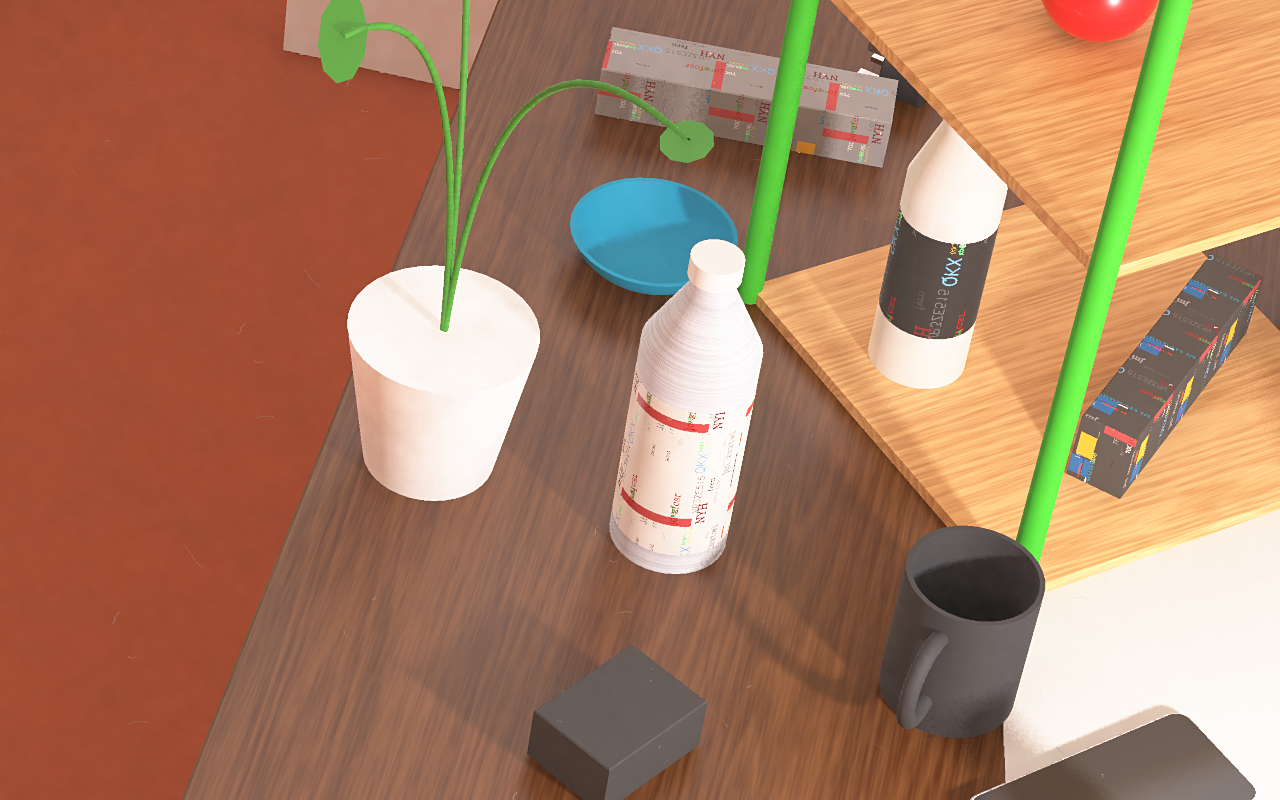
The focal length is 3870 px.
By my estimate, the point at 128,337 is 11.0 feet from the camera.
In camera coordinates, the bottle @ 688,419 has a depth of 7.0 feet.
Along the camera's viewing axis, the point at 112,59 is 11.9 feet out.
Comparing the box @ 744,95 and the point at 256,474, the more distant object is the point at 256,474.
The straight-line distance between the box @ 744,95 and the bottle @ 688,419 is 1.4 feet.
The real-world distance between the point at 112,59 and the point at 256,474 is approximately 1.9 feet.
The distance from the camera to the point at 1127,537 is 7.5 feet.
The camera is separated from the point at 1175,270 by 8.1 feet.
